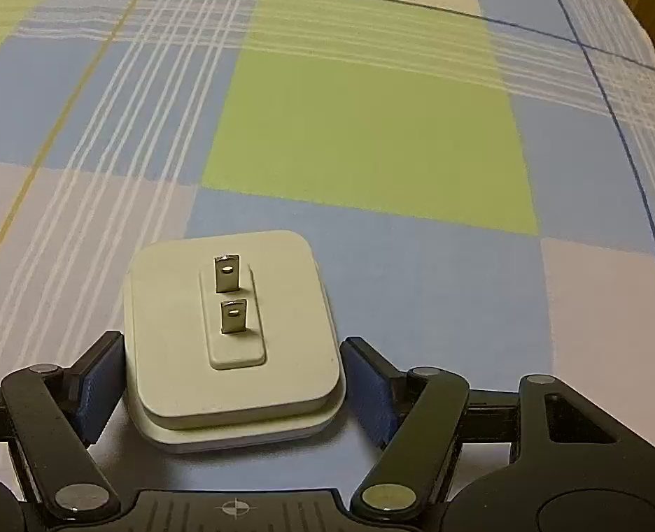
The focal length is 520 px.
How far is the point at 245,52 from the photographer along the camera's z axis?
258 millimetres

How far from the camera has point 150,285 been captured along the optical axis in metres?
0.130

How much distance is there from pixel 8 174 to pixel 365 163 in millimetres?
160

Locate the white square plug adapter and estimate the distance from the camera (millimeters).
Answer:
(233, 339), 124 millimeters

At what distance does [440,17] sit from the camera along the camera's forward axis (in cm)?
30.0

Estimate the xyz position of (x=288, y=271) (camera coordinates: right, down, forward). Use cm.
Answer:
(-1.0, 0.1, 13.8)

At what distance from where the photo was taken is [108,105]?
0.226 metres

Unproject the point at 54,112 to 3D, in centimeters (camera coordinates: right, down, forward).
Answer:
(-13.1, -7.4, 22.0)

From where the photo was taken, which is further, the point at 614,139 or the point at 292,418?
the point at 614,139

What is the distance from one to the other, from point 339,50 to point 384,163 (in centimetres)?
8.3

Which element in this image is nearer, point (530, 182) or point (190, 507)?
point (190, 507)

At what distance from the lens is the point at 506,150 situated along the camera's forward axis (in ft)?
0.799

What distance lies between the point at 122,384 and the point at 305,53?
20.5 centimetres

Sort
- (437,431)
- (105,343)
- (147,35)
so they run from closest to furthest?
(437,431), (105,343), (147,35)

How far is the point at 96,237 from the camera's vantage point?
0.189m

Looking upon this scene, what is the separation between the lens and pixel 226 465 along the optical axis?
155mm

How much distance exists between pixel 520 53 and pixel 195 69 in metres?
0.198

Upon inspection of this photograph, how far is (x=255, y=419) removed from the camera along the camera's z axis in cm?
12.3
